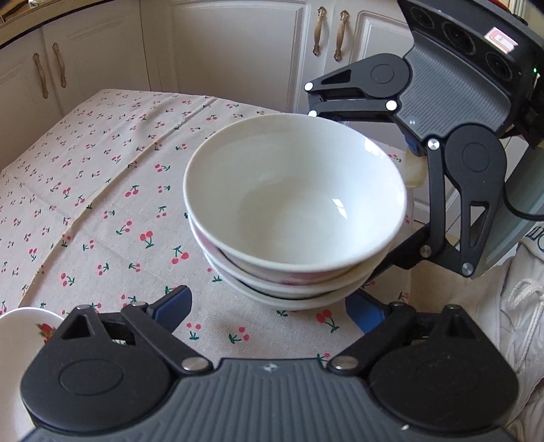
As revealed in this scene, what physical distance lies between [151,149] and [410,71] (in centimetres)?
26.7

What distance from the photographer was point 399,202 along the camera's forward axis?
0.357 ft

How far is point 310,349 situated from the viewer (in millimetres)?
146

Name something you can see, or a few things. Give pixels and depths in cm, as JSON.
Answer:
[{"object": "cherry-print tablecloth", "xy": [101, 189], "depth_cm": 22.3}]

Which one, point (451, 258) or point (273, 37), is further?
point (273, 37)

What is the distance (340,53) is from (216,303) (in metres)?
0.62

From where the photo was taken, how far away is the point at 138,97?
36.3 centimetres

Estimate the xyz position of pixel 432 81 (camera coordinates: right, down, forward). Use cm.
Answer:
(10.2, -8.9, 12.0)

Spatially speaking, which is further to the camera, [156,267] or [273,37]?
[273,37]

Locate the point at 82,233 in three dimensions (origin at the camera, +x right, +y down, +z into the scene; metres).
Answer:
(-0.173, 0.010, 0.187)

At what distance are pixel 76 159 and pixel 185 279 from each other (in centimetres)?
24.6

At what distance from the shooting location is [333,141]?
0.486ft

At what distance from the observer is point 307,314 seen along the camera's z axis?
6.34 inches

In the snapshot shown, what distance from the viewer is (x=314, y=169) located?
15.9cm

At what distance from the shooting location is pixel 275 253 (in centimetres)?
13.9

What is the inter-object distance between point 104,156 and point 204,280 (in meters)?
0.22

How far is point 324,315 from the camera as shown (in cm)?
16.1

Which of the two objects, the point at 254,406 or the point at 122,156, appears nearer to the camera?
the point at 254,406
